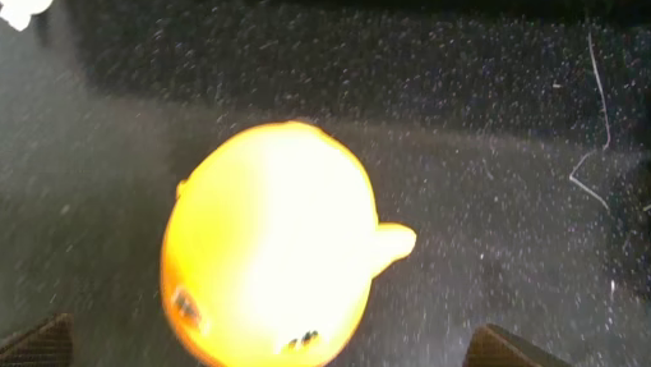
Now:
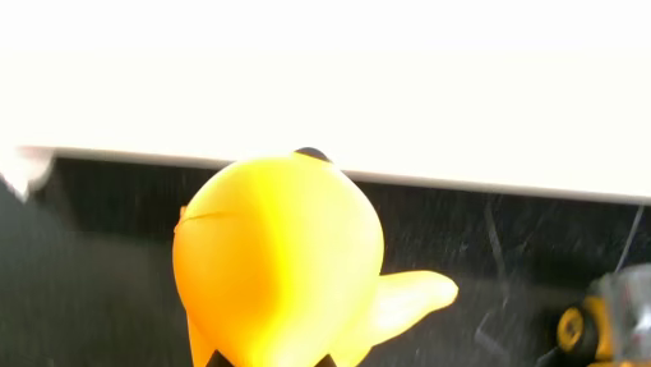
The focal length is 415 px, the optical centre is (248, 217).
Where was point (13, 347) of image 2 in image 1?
[19, 190]
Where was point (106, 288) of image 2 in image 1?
[125, 128]
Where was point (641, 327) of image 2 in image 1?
out of view
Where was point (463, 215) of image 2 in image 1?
[557, 50]
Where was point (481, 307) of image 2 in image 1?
[576, 150]
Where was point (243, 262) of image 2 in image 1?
moved
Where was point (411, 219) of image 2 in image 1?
[492, 54]
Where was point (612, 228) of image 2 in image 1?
out of view
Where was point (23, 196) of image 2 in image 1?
[22, 29]
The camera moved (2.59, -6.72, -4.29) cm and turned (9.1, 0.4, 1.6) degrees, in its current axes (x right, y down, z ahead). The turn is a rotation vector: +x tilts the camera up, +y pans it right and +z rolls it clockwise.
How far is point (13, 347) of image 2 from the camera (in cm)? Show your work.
Same point in image 1: (19, 190)
Lens distortion: small
Corrected for the turn = (19, 190) rotated by (-9.1, -0.4, -1.6) degrees = (15, 263)
Parallax in y = 263 - 347 = -84 px
Pixels from centre = 263 - 217 = 46 px
Depth = (focal length * move down - pixels from centre * move ahead) / parallax = (415 * (-6.72) - 46 * (-4.29)) / (-84) = (-2788.8 - (-197.34)) / (-84) = -2591.46 / (-84) = 30.9 cm
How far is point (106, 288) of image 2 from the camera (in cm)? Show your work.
Same point in image 1: (125, 128)
Lens distortion: small
Corrected for the turn = (125, 128) rotated by (-9.1, -0.4, -1.6) degrees = (123, 199)
Parallax in y = 199 - 288 = -89 px
Pixels from centre = 199 - 217 = -18 px
Depth = (focal length * move down - pixels from centre * move ahead) / parallax = (415 * (-6.72) - (-18) * (-4.29)) / (-89) = (-2788.8 - 77.22) / (-89) = -2866.02 / (-89) = 32.2 cm
